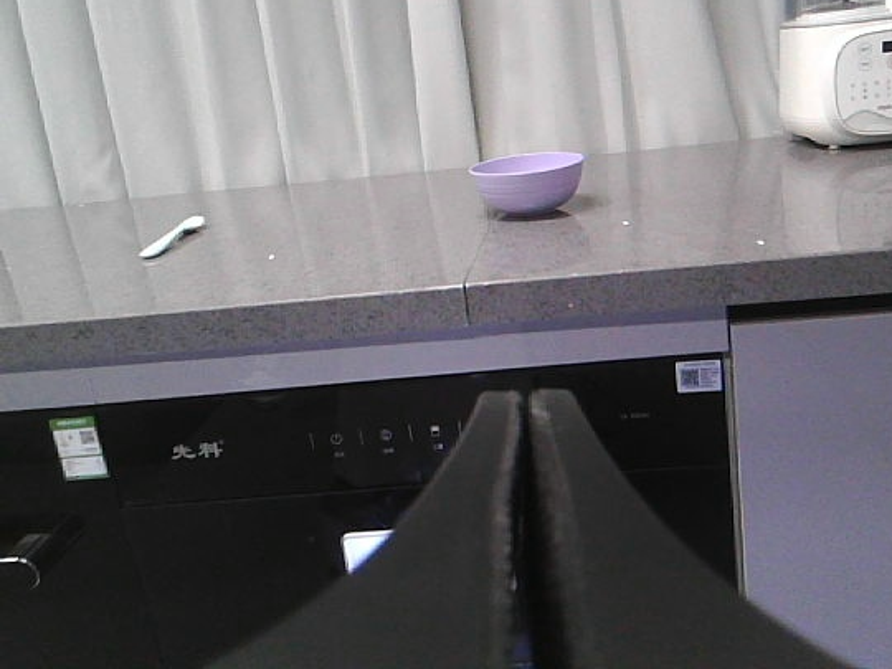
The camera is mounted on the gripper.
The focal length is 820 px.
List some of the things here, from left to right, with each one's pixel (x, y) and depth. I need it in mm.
- black oven: [179, 532]; 814 mm
- purple bowl: [540, 182]; 918 mm

